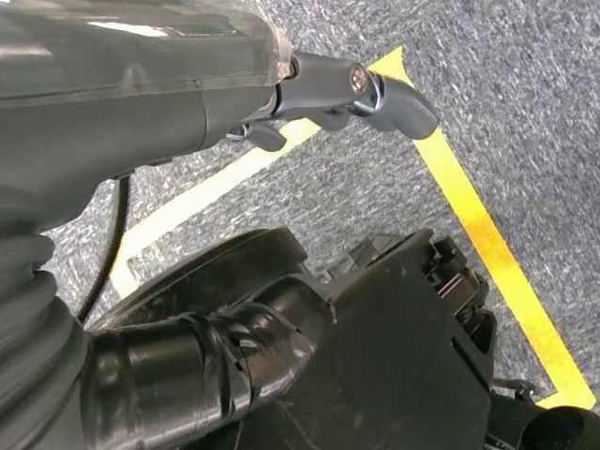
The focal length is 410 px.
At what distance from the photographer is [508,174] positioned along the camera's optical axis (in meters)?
0.409

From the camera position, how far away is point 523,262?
0.416 meters

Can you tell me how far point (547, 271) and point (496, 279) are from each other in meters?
0.054

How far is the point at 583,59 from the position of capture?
1.246 feet

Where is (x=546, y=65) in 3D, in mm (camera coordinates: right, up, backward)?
(249, 162, -388)

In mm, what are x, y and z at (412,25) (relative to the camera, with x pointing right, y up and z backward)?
(117, 207, -411)

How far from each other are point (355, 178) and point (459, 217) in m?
0.121

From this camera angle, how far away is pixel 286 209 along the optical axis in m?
0.465

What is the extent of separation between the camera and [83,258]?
0.520 meters

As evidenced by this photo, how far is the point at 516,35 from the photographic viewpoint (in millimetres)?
390

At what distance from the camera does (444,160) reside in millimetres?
421

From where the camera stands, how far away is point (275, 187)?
464 mm

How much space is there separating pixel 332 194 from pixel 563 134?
24.9 cm

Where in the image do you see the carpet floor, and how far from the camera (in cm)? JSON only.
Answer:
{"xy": [589, 141], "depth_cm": 38.8}

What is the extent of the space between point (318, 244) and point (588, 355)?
32.2 centimetres
